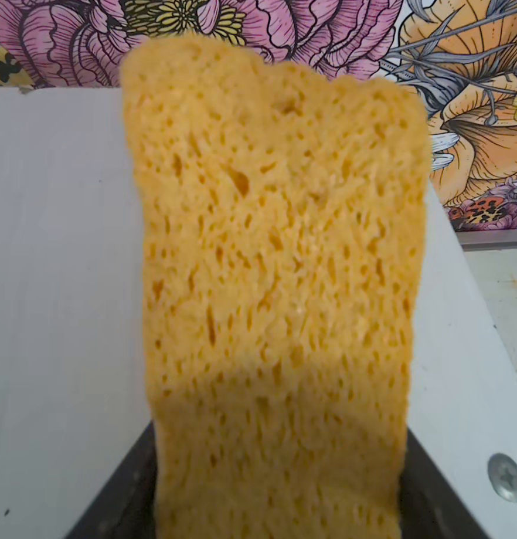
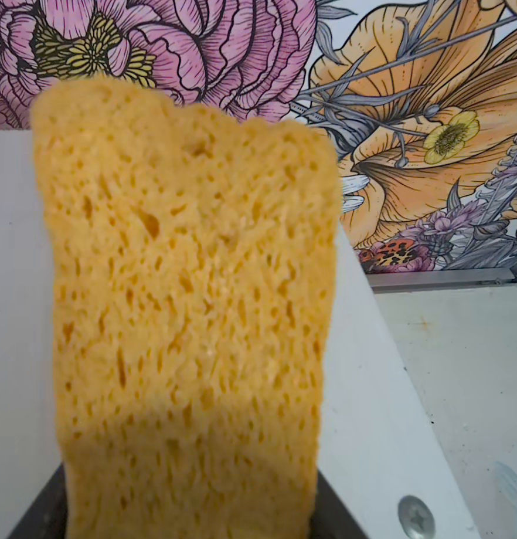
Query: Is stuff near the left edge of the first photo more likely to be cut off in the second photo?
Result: Yes.
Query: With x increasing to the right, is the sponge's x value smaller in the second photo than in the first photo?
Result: Yes.
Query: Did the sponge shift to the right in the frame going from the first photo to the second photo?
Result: No.
